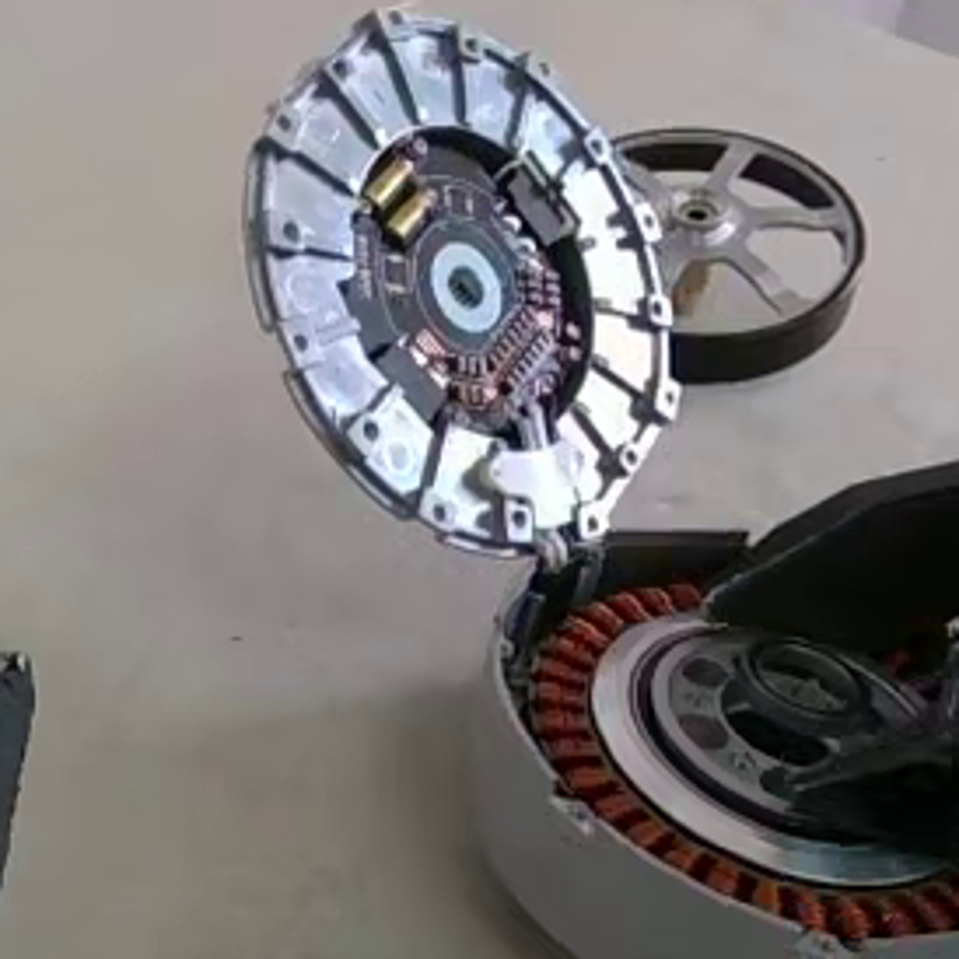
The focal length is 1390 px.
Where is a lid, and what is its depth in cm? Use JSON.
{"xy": [449, 236], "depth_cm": 20.8}
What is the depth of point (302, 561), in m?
0.26
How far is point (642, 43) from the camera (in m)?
0.53
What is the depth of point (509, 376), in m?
0.21
